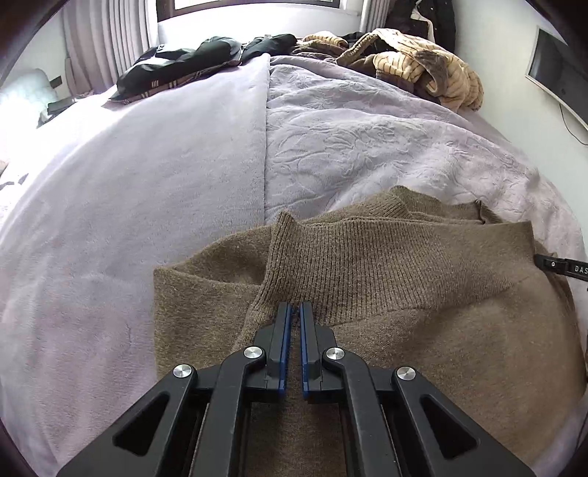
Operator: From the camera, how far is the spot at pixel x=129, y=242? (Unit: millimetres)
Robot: ~147 mm.
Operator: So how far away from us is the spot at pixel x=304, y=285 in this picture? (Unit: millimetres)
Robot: ~128 mm.
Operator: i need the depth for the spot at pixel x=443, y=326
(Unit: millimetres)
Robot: ~116 mm.
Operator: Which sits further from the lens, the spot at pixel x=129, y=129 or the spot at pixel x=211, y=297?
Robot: The spot at pixel x=129, y=129.
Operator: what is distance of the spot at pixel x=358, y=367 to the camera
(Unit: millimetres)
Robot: ~69 mm.
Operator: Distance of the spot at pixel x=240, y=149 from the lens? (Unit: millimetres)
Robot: ~216 mm.
